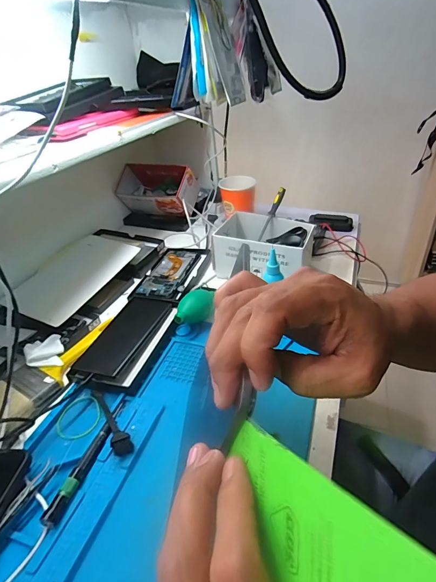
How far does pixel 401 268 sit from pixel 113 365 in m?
1.599

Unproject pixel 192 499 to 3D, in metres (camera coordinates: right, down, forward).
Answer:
(-0.010, 0.101, 0.184)

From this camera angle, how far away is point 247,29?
2.017 feet

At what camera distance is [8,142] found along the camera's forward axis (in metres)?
0.503

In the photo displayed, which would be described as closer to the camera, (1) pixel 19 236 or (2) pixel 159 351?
(2) pixel 159 351

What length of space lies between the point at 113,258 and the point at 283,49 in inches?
45.41

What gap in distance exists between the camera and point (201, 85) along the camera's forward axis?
0.535 metres

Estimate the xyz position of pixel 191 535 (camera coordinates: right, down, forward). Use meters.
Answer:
(-0.010, 0.109, 0.170)

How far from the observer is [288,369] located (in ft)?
0.688

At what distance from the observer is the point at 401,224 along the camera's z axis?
1486 mm

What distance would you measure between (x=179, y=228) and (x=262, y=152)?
82.9 centimetres

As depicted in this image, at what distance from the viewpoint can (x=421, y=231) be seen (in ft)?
4.773

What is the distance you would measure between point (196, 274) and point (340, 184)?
1.094 m

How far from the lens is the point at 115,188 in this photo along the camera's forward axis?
0.850 m

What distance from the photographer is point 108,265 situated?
28.59 inches

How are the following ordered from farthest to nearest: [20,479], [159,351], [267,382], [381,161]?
1. [381,161]
2. [159,351]
3. [20,479]
4. [267,382]

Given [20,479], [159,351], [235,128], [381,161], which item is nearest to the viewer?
[20,479]

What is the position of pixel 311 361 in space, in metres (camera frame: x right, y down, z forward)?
(0.059, 0.042, 0.206)

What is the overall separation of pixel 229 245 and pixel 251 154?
1.019 meters

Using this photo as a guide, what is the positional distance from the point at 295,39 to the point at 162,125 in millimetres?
912

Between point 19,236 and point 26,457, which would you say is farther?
point 19,236

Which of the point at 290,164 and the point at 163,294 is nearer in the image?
the point at 163,294

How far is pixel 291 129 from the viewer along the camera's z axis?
4.516ft
